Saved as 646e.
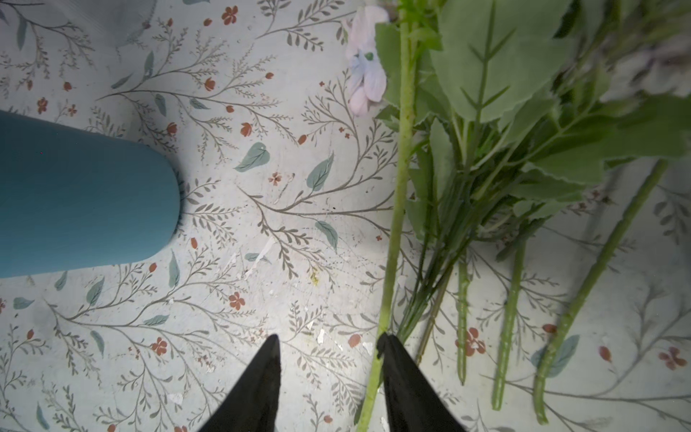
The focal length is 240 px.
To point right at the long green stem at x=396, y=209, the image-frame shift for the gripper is up.
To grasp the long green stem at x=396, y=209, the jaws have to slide right.
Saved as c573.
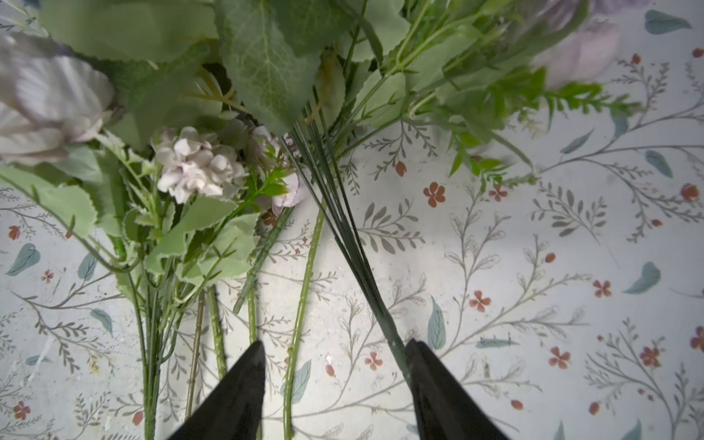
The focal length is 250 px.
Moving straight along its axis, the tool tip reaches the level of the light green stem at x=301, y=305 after 71 mm.
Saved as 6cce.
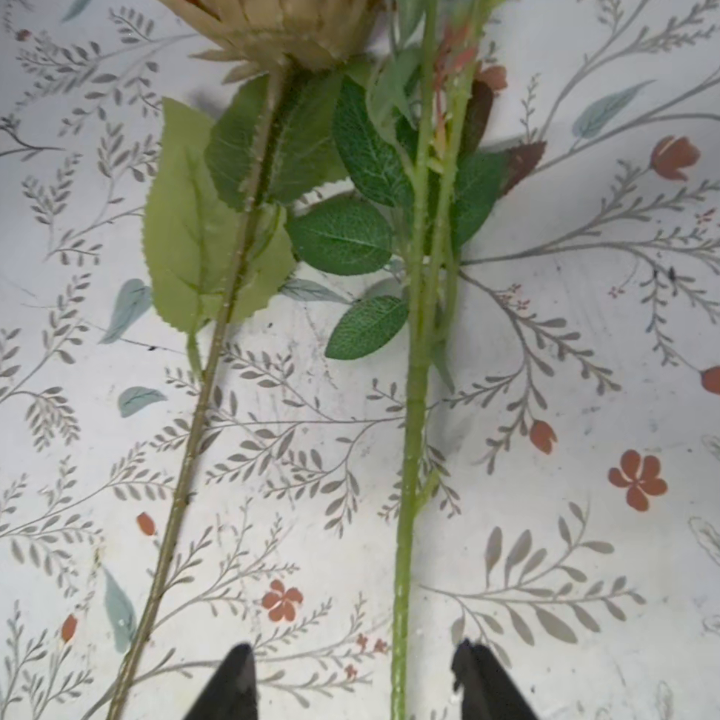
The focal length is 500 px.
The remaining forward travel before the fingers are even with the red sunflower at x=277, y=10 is 131 mm.
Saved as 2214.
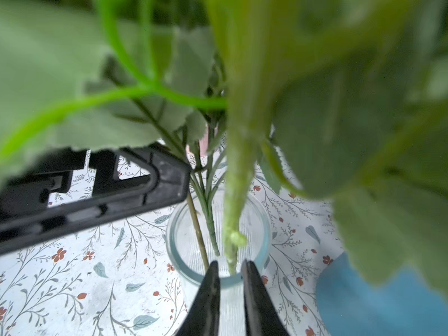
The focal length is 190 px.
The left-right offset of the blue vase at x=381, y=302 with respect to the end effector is 128 mm to the right.
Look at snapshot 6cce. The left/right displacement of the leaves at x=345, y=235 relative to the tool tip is 4 mm to the left.
